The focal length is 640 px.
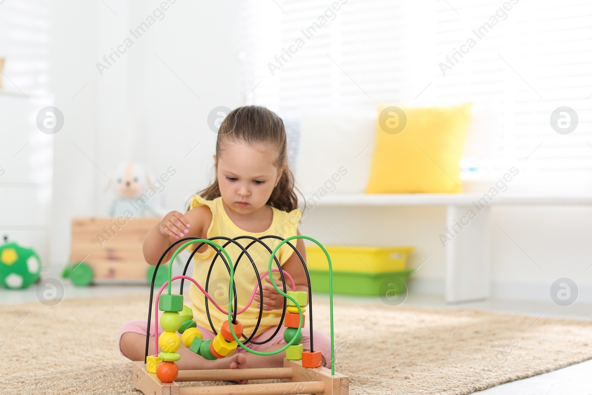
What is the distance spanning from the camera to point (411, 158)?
2475 mm

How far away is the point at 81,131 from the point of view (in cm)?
331

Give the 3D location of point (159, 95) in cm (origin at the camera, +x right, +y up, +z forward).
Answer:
(-71, 53, 336)

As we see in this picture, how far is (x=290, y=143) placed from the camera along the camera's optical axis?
280cm

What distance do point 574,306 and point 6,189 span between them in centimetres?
228

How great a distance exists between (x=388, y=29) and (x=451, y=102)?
1.49 ft

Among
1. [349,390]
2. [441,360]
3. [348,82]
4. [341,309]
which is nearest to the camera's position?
[349,390]

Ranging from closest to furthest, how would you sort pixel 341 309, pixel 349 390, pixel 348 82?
pixel 349 390, pixel 341 309, pixel 348 82

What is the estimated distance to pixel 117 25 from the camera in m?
3.33

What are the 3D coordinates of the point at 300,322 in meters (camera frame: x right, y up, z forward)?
(0.01, -0.18, 0.93)

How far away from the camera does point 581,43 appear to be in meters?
2.32

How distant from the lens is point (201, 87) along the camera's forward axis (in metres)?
3.24

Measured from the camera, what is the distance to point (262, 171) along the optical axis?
3.36 ft

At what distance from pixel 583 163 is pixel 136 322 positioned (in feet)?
5.96

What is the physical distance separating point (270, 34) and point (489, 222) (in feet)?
4.71

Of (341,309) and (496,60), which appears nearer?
(341,309)

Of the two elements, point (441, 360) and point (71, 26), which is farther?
point (71, 26)

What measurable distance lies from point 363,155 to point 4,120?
1.52 meters

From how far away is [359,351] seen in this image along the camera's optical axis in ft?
4.35

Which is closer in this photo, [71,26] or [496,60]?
[496,60]

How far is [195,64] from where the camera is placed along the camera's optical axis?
3260mm

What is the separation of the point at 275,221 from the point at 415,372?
361 millimetres

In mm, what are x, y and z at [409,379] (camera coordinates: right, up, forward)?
(188, -302, 1052)
